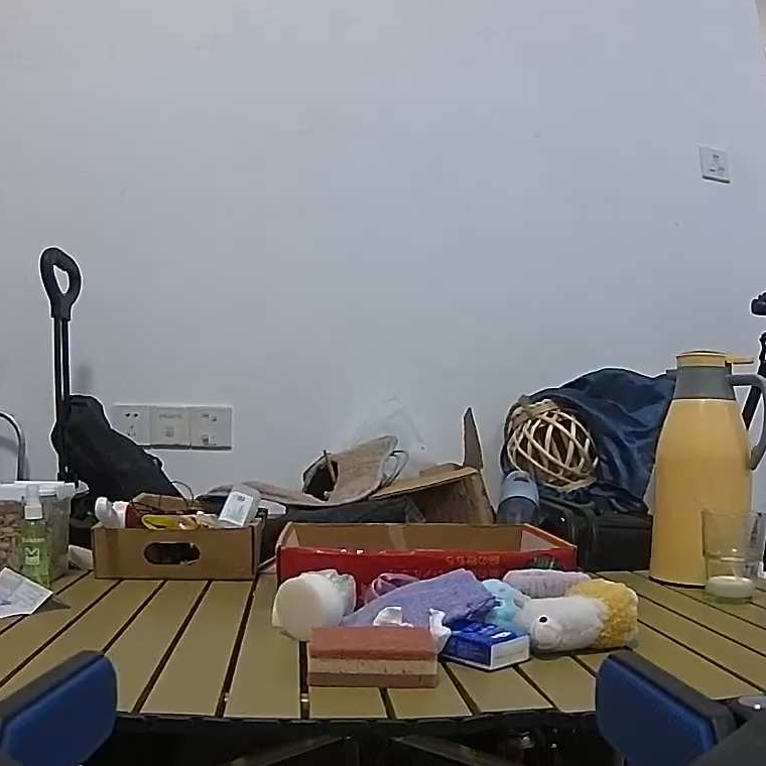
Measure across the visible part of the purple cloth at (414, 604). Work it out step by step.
Physical size ≈ 13.8 cm
Edges: (343, 621), (484, 589)
Size in pixels = √((484 − 343)² + (621 − 589)²) = 145 px
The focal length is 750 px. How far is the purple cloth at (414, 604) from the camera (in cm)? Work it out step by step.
Distance = focal length × physical size ÷ size in pixels = 750 × 13.8 ÷ 145 = 71.4 cm
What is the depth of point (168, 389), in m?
1.565
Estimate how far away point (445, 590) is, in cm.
70.7
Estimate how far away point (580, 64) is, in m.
1.603
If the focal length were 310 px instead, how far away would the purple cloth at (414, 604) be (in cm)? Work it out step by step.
Distance = focal length × physical size ÷ size in pixels = 310 × 13.8 ÷ 145 = 29.5 cm
